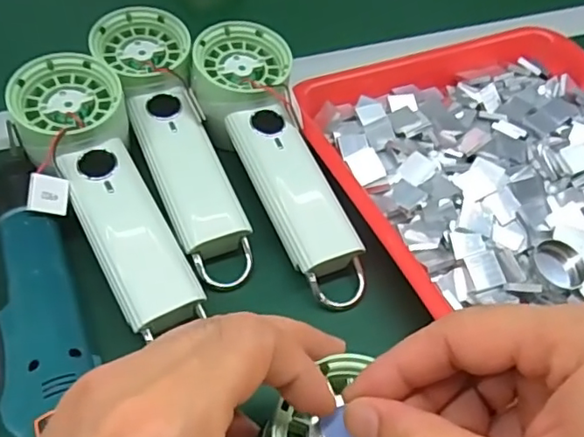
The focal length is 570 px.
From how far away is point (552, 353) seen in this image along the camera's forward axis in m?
0.17

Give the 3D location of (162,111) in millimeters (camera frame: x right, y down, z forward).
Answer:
(-80, -66, 355)

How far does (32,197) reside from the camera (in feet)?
1.00

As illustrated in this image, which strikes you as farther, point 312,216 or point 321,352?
point 312,216

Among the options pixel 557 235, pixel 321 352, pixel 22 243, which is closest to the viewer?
pixel 321 352

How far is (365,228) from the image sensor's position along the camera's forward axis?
330mm

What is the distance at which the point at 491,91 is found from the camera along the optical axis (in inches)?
17.24

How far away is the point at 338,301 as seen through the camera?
1.066ft

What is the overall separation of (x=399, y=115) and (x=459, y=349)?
0.25m

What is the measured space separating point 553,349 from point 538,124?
0.944 ft

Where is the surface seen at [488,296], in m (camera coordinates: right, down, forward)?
(0.107, 0.043, 0.314)

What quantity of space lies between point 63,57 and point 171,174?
0.10 meters

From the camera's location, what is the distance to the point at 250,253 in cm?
33.2

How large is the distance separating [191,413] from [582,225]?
0.901 ft

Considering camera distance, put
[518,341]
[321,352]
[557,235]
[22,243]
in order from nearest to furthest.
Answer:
1. [518,341]
2. [321,352]
3. [22,243]
4. [557,235]

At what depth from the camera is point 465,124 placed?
40.6 cm

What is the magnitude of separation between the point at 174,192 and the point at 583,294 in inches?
9.38

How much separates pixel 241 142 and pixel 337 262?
0.10m

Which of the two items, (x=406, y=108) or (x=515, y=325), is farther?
(x=406, y=108)

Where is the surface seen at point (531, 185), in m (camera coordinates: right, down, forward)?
(0.150, -0.020, 0.359)

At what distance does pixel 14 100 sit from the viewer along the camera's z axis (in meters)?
0.33

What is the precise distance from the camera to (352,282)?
33.0cm

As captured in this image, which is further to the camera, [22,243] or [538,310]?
[22,243]
